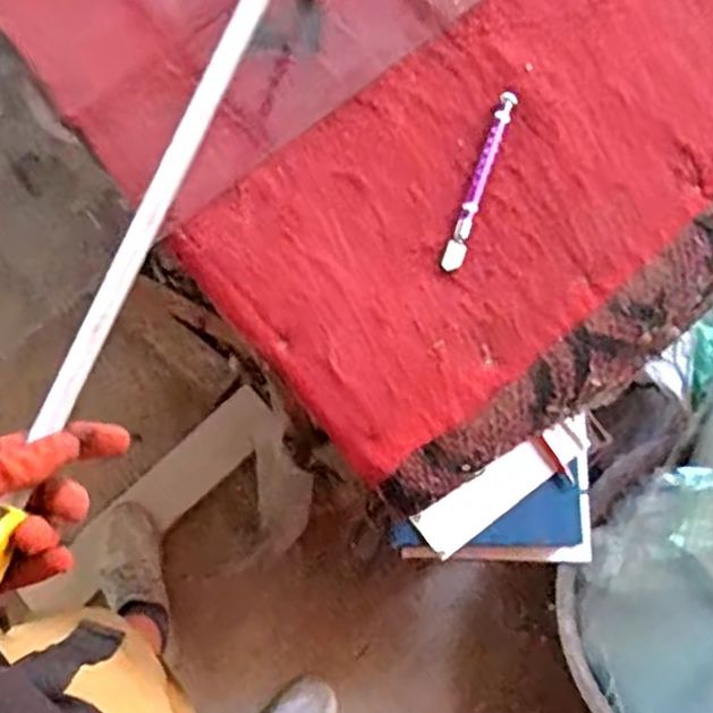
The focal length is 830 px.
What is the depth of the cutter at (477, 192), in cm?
68.6
